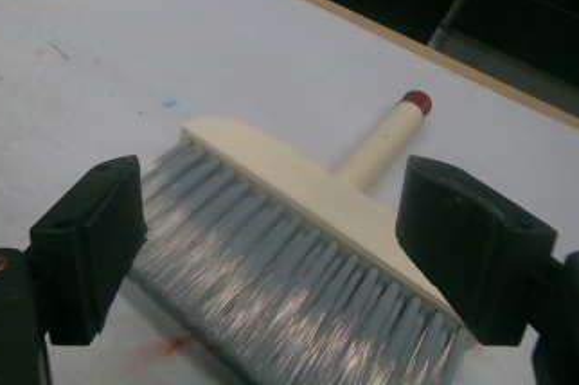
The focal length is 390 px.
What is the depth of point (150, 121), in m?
0.228
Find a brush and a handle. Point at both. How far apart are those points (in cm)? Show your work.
Brush: pixel (276, 267), depth: about 16.0 cm
Handle: pixel (360, 168), depth: about 22.3 cm
Gap in the image plane: about 6.7 cm
Depth gap = 22.3 - 16.0 = 6.3 cm
Distance = sqrt(gap in the image plane^2 + depth gap^2) = sqrt(6.7^2 + 6.3^2) = 9.2 cm
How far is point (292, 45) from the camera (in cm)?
34.7
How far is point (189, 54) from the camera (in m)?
0.295
